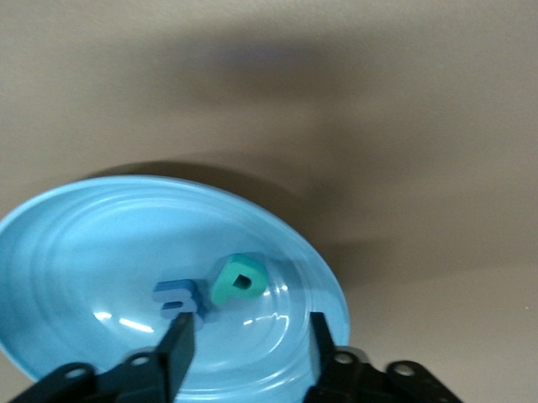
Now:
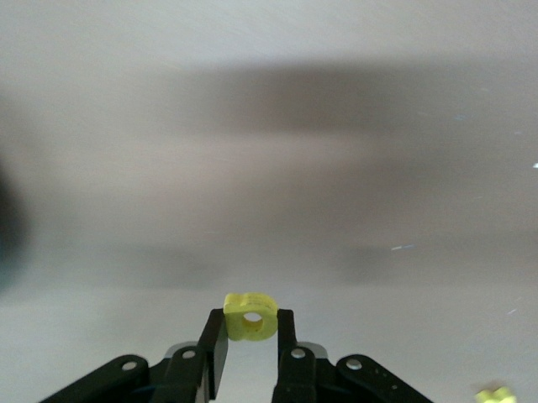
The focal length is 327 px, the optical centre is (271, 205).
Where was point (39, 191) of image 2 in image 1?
[369, 292]
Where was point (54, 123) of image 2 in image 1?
[411, 233]
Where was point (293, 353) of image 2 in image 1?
on the gripper
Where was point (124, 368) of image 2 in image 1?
on the gripper
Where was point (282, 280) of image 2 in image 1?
out of view
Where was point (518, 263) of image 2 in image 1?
out of view
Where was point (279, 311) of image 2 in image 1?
on the gripper
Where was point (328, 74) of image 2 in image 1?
out of view
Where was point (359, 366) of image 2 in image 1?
on the gripper
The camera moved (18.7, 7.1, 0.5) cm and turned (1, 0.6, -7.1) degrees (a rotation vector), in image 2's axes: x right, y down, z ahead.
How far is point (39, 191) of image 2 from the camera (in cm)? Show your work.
In image 1: (369, 292)
Lens distortion: small
With the camera's turn undone = (369, 292) rotated by (-1, -0.6, 7.1) degrees = (354, 309)
Disparity in x = 354 - 39 = 315 px
Pixels from centre = 354 - 271 = 83 px
Depth = (focal length * move right - pixels from centre * move ahead) / disparity = (327 * 18.7 - 83 * 0.5) / 315 = (6114.9 - 41.5) / 315 = 6073.4 / 315 = 19.3 cm
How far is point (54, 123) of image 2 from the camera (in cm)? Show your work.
In image 1: (411, 233)
Lens distortion: small
With the camera's turn undone = (411, 233) rotated by (-1, -0.6, 7.1) degrees = (402, 255)
Disparity in x = 402 - 54 = 348 px
Pixels from centre = 402 - 271 = 131 px
Depth = (focal length * move right - pixels from centre * move ahead) / disparity = (327 * 18.7 - 131 * 0.5) / 348 = (6114.9 - 65.5) / 348 = 6049.4 / 348 = 17.4 cm
